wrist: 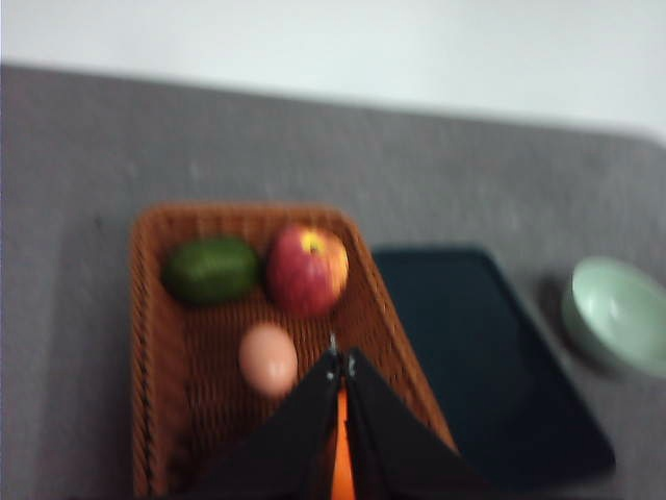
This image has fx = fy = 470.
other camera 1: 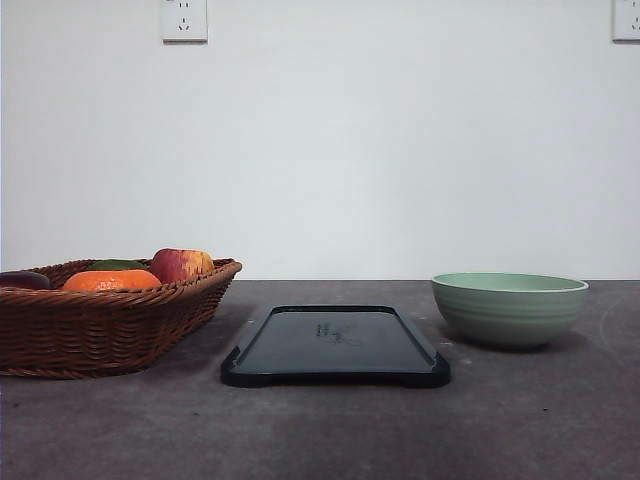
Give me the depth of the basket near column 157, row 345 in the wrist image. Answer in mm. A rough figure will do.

326 millimeters, roughly.

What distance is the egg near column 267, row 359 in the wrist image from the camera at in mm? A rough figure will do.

Its depth is about 345 millimeters.

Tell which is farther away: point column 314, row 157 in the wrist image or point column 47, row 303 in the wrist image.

It's point column 314, row 157 in the wrist image.

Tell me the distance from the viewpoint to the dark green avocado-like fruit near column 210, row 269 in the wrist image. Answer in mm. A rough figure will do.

It's roughly 375 millimeters from the lens.

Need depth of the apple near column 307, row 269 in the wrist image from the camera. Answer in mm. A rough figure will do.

I'd say 381 millimeters.

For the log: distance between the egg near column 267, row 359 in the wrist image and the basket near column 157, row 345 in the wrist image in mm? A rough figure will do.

Roughly 76 millimeters in a straight line.

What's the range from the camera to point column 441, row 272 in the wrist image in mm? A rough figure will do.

533 millimeters, roughly.

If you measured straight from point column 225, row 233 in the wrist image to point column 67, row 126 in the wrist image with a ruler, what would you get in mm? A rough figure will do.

They're about 259 millimeters apart.

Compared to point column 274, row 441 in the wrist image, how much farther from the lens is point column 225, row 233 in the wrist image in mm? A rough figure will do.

I'd say 350 millimeters.

